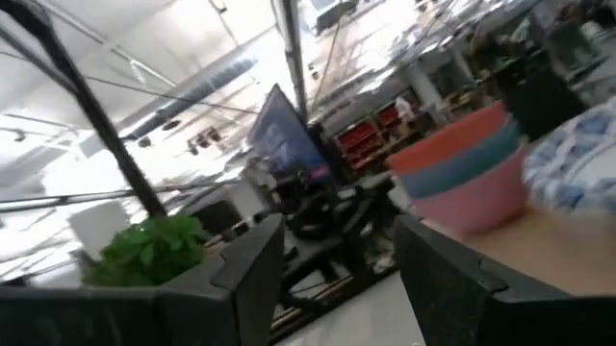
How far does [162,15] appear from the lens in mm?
3313

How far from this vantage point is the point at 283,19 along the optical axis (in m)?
3.957

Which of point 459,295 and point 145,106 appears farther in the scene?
point 145,106

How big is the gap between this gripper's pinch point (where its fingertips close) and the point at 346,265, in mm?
752

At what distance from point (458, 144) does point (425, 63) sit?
6.039 metres

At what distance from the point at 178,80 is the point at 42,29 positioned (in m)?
3.856

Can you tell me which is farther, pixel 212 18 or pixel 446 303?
pixel 212 18

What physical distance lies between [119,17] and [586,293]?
387.6 cm

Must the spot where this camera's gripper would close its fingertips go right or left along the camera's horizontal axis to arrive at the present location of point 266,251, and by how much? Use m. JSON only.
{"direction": "left", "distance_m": 0.022}

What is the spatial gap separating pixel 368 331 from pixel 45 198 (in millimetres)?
5526

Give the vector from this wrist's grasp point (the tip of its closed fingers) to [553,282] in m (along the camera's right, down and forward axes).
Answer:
(0.198, 0.074, 0.154)

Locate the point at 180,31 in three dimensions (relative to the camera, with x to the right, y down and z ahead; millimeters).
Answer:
(-1519, -1686, 3628)

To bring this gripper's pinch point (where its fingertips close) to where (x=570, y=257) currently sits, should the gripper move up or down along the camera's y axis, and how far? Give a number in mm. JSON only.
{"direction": "down", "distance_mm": 57}

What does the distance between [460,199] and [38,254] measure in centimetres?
584.7

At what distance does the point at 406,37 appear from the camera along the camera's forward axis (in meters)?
5.565

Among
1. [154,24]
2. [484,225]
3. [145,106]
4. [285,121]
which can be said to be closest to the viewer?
[484,225]

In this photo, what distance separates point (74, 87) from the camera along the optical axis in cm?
79.5

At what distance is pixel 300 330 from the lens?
82.8 centimetres

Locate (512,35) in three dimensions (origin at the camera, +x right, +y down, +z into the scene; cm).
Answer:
(340.3, -234.4, 516.6)

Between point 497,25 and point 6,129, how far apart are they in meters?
7.173

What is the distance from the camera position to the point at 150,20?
3.273 meters

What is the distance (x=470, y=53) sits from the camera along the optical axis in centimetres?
547.9

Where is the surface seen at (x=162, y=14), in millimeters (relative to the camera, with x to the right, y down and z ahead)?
(-1581, -1712, 3301)

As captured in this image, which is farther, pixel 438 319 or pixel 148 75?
pixel 148 75

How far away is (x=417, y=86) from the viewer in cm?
573.1

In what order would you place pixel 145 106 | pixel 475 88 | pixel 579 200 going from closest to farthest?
pixel 579 200
pixel 145 106
pixel 475 88

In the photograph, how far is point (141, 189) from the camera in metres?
0.810
